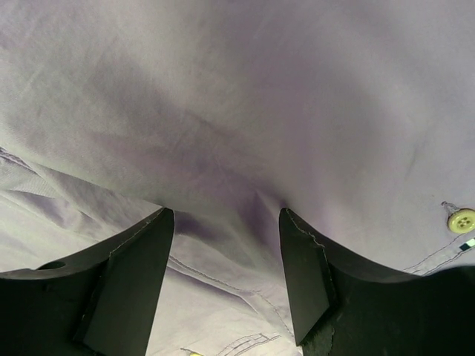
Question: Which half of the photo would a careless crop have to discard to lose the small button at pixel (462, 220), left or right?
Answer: right

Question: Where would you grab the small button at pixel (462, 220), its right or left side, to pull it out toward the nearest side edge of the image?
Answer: right

